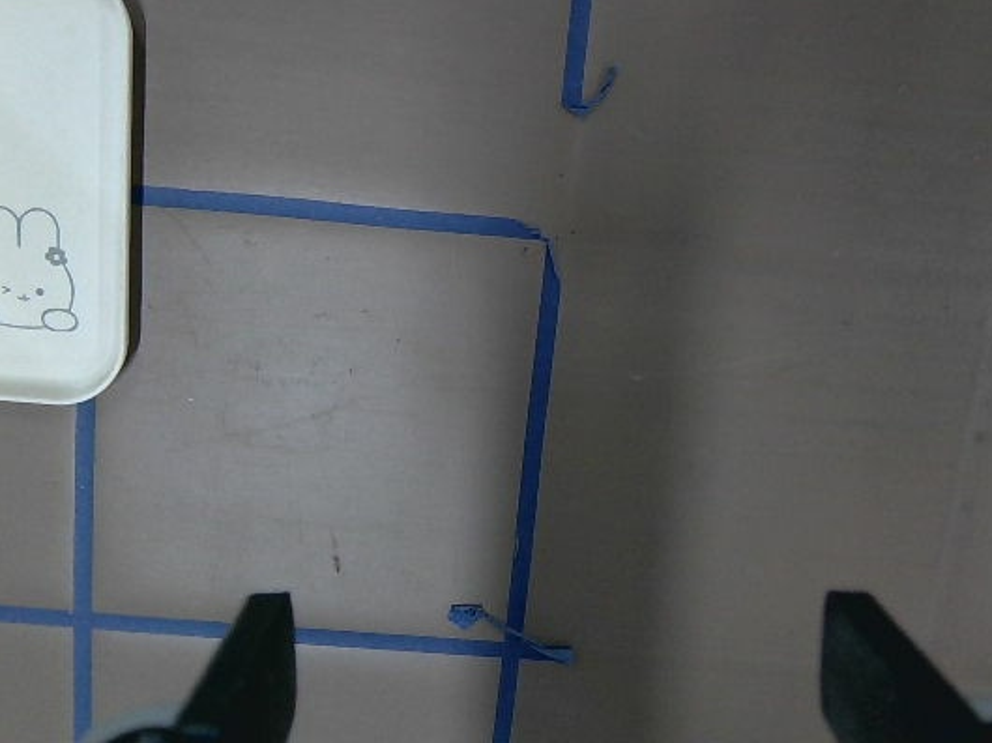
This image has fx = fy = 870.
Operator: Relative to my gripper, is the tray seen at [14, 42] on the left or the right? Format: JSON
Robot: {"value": "left"}
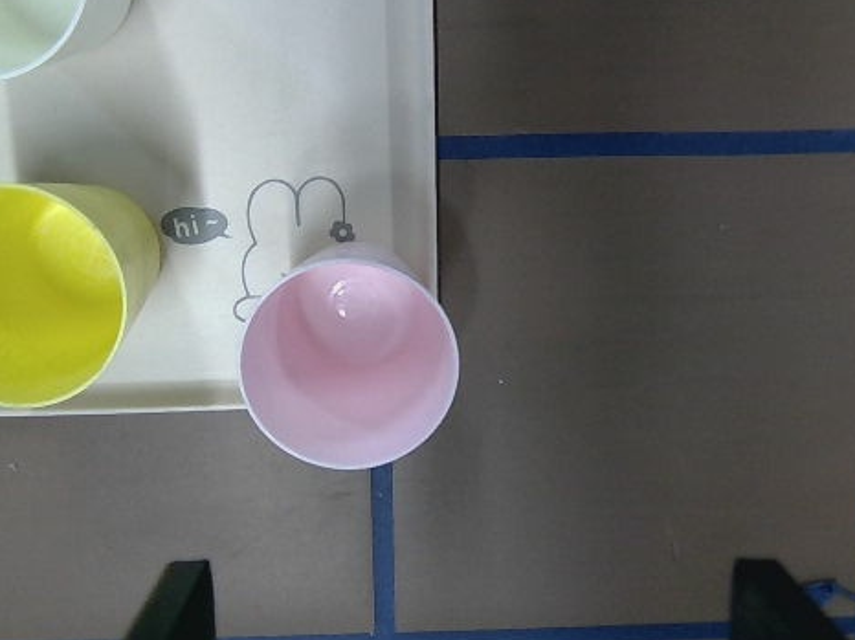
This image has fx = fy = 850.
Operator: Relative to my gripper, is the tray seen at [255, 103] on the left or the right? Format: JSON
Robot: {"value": "left"}
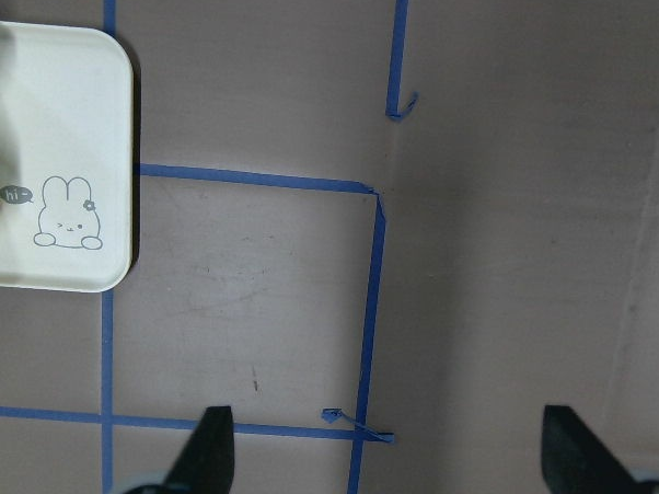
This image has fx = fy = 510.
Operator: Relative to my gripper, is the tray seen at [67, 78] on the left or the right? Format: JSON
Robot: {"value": "left"}
